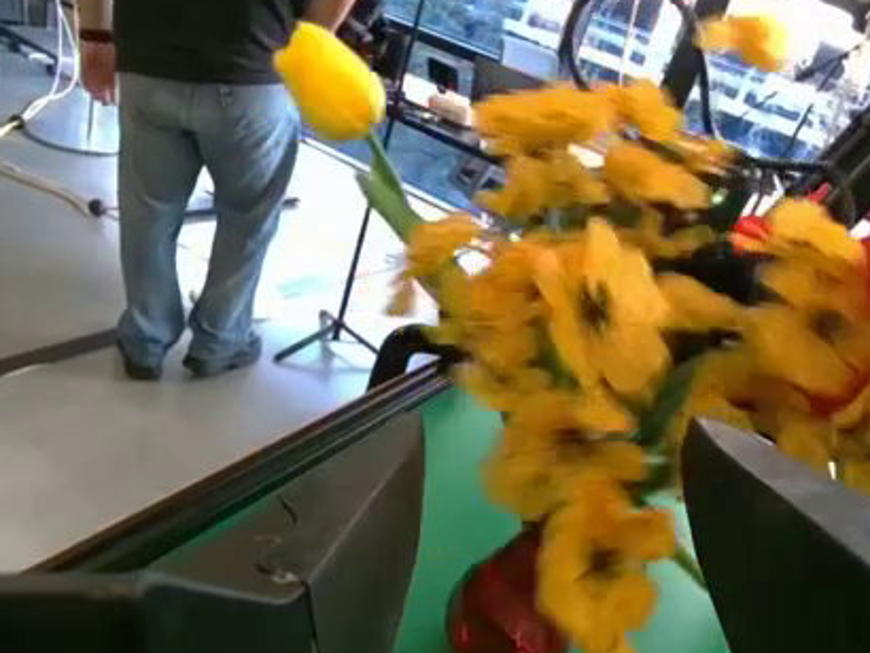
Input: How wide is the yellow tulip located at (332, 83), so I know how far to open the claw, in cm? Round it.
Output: 3 cm
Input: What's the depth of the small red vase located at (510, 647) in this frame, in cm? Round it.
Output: 34 cm
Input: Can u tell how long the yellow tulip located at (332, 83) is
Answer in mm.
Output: 43 mm
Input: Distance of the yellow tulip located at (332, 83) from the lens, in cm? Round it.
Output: 27 cm
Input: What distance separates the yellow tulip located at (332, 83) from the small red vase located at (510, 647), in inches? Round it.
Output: 11 in
